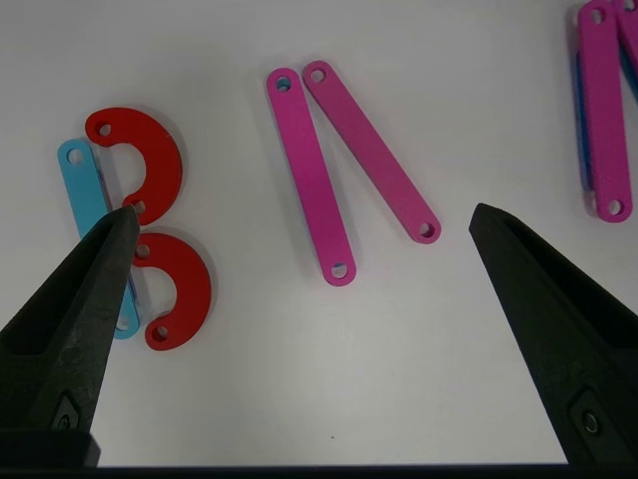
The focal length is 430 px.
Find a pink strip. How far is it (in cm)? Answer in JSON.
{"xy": [293, 118], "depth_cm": 25.1}
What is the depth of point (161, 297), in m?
0.262
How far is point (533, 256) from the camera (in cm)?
9.6
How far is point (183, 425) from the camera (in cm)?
26.6
